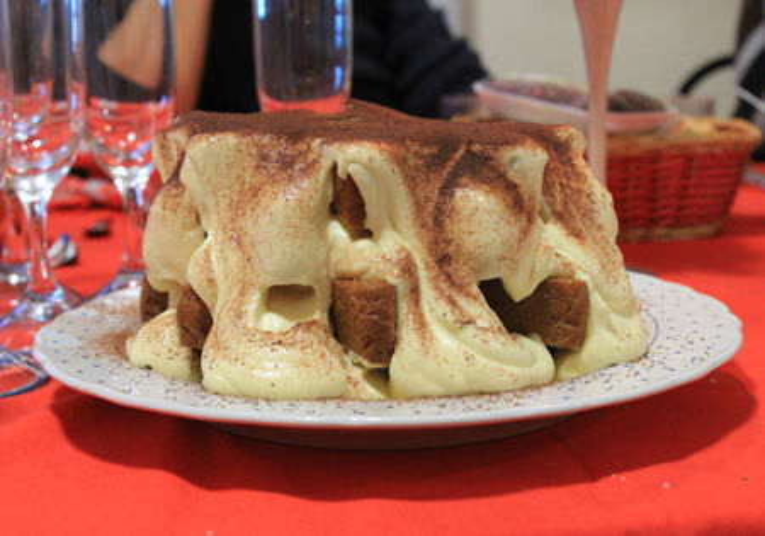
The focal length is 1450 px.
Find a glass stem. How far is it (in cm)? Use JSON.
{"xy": [39, 245], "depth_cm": 87.4}
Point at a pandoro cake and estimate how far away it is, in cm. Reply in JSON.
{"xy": [378, 259], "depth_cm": 62.0}
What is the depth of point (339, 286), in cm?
62.7
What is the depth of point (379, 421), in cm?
55.7
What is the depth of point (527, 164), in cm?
65.2
